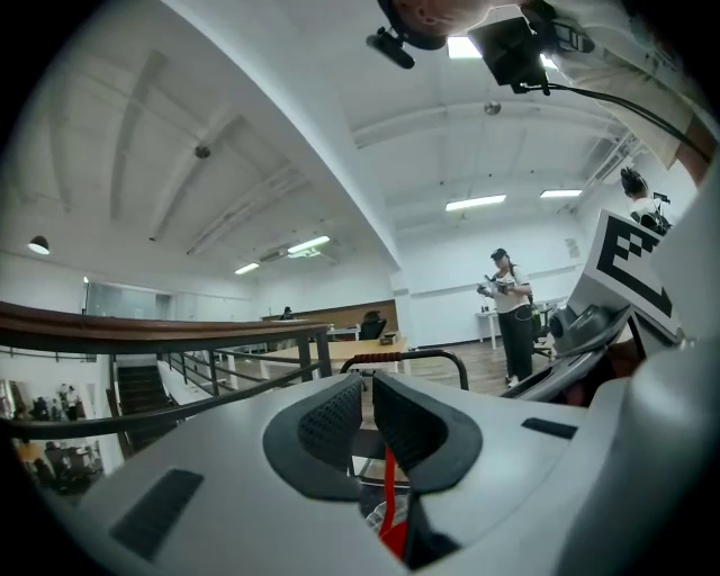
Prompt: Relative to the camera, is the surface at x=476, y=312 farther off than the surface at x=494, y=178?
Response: yes

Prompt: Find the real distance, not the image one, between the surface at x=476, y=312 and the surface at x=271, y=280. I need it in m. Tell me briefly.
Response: Roughly 6.70 m in a straight line.

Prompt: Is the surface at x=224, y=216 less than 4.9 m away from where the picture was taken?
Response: yes

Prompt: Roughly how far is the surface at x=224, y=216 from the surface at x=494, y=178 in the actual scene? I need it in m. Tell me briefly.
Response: The distance is about 5.94 m.

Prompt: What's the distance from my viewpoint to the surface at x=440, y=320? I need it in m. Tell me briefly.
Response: I'd say 4.15 m.

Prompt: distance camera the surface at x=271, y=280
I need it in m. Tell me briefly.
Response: Its depth is about 5.92 m.

